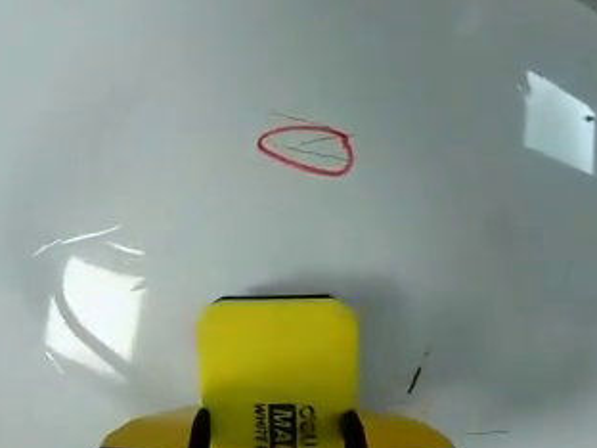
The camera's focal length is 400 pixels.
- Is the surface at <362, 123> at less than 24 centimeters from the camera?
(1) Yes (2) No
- (1)
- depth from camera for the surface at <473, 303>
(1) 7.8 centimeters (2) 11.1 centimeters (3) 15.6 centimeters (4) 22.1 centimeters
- (3)
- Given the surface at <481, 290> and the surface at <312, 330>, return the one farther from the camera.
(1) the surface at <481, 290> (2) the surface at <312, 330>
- (1)
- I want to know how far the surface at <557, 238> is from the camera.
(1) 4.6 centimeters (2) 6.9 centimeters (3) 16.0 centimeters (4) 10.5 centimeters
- (3)
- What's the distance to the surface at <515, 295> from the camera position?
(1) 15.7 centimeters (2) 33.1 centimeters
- (1)
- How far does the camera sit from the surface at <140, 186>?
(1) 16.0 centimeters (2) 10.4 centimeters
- (1)
